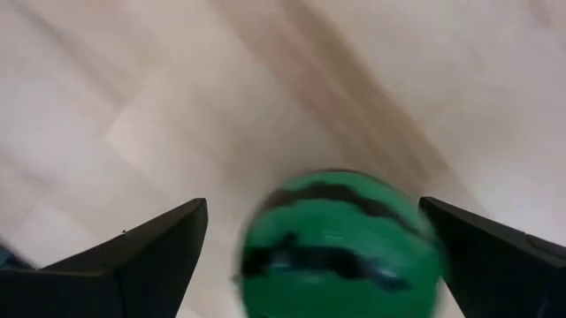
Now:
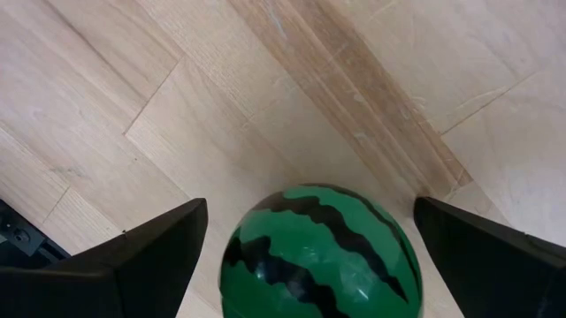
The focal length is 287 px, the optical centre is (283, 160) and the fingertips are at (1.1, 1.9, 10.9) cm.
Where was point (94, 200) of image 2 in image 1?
[69, 208]
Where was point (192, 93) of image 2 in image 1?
[174, 92]
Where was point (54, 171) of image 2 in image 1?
[27, 180]
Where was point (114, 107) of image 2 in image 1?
[92, 109]
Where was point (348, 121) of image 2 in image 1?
[331, 116]
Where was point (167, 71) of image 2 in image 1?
[148, 70]
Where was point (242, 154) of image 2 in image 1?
[229, 153]
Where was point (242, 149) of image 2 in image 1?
[228, 149]
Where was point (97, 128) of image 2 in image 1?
[73, 132]
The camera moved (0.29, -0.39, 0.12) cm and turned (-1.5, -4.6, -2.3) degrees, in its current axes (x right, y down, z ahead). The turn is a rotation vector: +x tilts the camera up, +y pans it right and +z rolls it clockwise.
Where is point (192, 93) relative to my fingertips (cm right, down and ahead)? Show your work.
Match in image 1: (174, 92)
Lens distortion: small
With the camera's turn undone = (174, 92) rotated by (1.5, 4.6, 2.3) degrees = (202, 82)
Parallax in y = 82 - 93 = -11 px
Pixels from centre = 82 - 160 = -78 px
Depth = (focal length * move down - pixels from centre * move ahead) / parallax = (287 * (-0.39) - (-78) * 0.12) / (-11) = (-111.93 - (-9.36)) / (-11) = -102.57 / (-11) = 9.3 cm
Right of the camera = (x - centre x) * depth / focal length = (192 - 283) * 9.3 / 287 = -2.9 cm
Down from the camera = (y - centre y) * depth / focal length = (93 - 160) * 9.3 / 287 = -2.2 cm
From the fingertips = (right, down, depth) - fingertips = (-2.9, -2.2, 9.3) - (1.1, 1.9, 10.9) = (-4.0, -4.1, -1.6) cm
Would closing now pinch that exact spot? no
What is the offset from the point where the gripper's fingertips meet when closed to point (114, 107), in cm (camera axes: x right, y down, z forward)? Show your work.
Match in image 1: (92, 109)
Lens distortion: small, but the parallax is too slight for a reliable depth
Depth ~ 10.3 cm
Right of the camera = (x - centre x) * depth / focal length = (114 - 283) * 10.3 / 287 = -6.1 cm
Down from the camera = (y - centre y) * depth / focal length = (107 - 160) * 10.3 / 287 = -1.9 cm
From the fingertips = (right, down, depth) - fingertips = (-6.1, -1.9, 10.3) - (1.1, 1.9, 10.9) = (-7.2, -3.8, -0.6) cm
Would closing now pinch that exact spot? no
